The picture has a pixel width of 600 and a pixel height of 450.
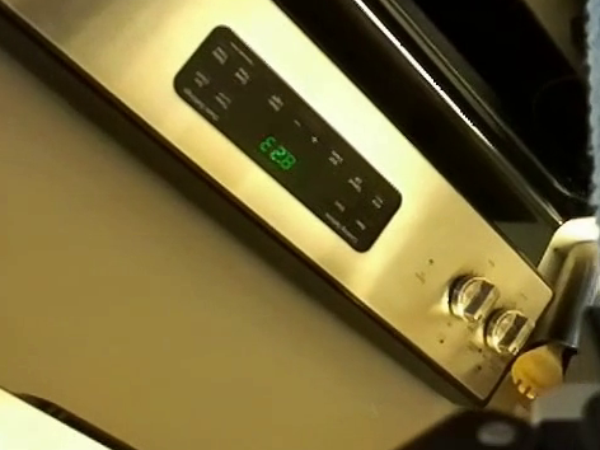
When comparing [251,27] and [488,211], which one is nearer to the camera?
[251,27]

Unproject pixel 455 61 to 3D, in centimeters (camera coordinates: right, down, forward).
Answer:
(16.7, -17.5, 99.9)

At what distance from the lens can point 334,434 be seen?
0.959 metres

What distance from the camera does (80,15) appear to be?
770mm

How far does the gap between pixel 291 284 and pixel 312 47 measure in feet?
0.766

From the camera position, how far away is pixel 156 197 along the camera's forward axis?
2.896 ft

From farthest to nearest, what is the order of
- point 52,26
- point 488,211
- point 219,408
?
point 488,211 → point 219,408 → point 52,26

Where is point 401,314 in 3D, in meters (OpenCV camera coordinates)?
(0.100, 0.089, 0.922)

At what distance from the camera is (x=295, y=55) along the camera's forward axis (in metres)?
0.849

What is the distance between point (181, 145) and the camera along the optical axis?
2.656 feet

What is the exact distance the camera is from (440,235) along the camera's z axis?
938mm

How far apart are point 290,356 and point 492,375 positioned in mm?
223

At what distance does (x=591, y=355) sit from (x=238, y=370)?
77.7 cm

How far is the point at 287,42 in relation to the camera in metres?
0.845

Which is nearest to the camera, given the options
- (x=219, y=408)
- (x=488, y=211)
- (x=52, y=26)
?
(x=52, y=26)

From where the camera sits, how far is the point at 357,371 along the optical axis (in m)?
0.979

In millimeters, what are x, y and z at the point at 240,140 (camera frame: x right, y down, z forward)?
(-48, -72, 834)

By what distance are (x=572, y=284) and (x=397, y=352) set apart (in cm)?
29.3

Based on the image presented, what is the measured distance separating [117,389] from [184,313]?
0.090m

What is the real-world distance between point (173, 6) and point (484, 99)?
374 millimetres

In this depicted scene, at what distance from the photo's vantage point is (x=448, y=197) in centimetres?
93.5

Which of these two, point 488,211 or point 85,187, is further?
point 488,211

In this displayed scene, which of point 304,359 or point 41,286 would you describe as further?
point 304,359
